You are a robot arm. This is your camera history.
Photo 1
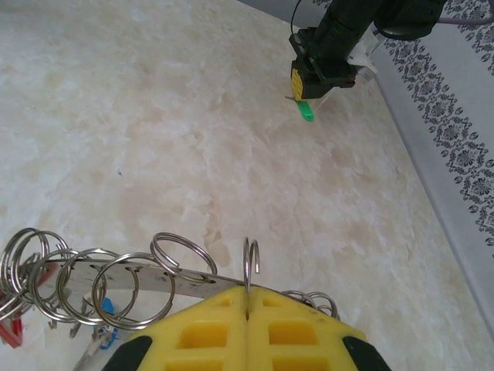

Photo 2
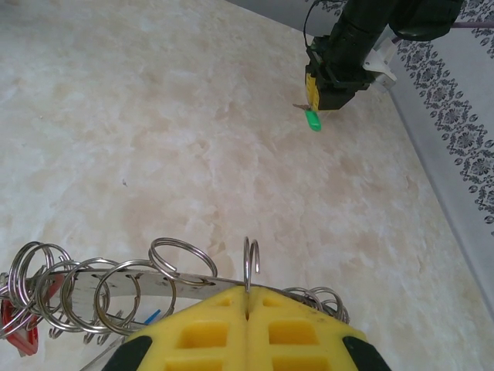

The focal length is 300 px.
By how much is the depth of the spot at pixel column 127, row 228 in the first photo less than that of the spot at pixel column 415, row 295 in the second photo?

11.9 centimetres

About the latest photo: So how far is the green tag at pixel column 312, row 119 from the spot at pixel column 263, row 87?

9.5 centimetres

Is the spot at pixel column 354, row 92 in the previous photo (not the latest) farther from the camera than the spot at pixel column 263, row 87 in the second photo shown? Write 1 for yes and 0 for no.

1

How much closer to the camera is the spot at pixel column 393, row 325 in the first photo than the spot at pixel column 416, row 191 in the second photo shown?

15.9 centimetres

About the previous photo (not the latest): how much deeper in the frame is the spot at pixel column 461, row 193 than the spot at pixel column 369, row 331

19.3 centimetres

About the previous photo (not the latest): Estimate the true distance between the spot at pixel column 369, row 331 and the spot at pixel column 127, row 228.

29.5 centimetres

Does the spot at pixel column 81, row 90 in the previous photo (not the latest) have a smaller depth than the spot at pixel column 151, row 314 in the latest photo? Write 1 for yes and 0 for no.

0

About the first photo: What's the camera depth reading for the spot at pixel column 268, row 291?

8.5 centimetres

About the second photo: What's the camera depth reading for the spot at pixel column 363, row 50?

38.7 centimetres

